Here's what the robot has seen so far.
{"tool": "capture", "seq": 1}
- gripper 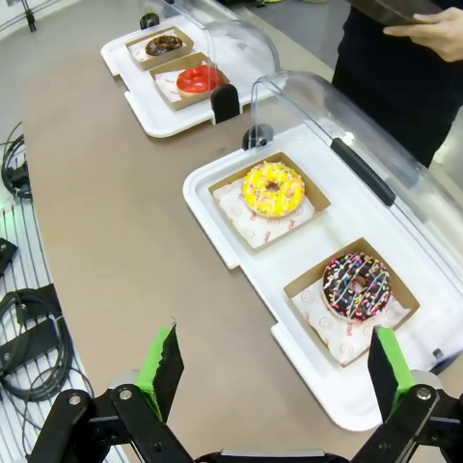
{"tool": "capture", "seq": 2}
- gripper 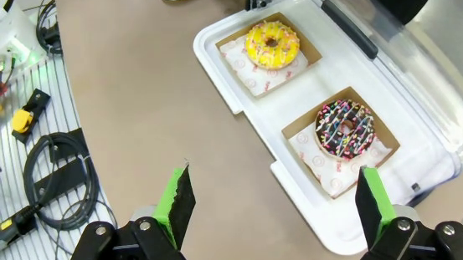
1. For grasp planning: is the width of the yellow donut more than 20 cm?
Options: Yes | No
No
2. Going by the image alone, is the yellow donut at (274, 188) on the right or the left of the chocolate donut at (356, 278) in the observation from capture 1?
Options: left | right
left
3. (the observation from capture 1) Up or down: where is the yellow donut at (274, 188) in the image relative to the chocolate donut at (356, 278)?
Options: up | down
up
